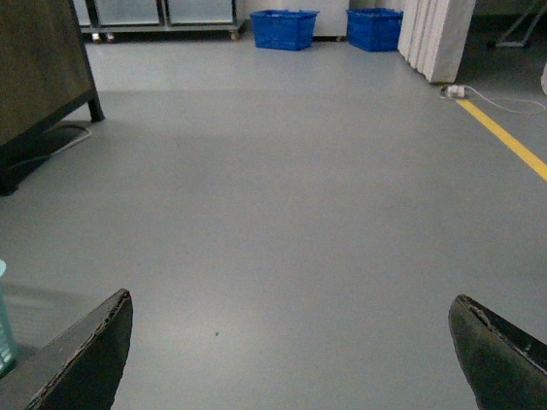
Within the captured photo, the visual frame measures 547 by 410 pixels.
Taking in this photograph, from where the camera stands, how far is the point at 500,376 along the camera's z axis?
3.21 inches

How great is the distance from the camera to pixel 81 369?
0.072m

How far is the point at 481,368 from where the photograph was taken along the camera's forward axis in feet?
0.286

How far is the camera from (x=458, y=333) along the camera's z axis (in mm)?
96

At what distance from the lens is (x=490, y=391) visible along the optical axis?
85 mm

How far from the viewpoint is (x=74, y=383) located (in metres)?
0.070

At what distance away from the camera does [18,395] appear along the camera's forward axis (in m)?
0.061

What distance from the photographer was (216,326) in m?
0.738

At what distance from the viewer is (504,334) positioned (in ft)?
0.268
